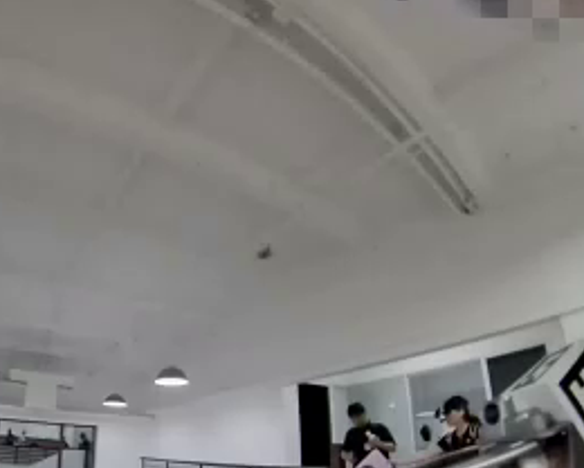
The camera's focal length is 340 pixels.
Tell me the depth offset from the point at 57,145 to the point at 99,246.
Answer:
approx. 1.0m
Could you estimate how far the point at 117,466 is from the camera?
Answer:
approx. 5.2m
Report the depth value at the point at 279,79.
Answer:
approx. 2.6m
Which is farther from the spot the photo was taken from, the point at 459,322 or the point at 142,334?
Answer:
the point at 142,334
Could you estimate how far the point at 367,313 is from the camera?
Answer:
approx. 4.0m
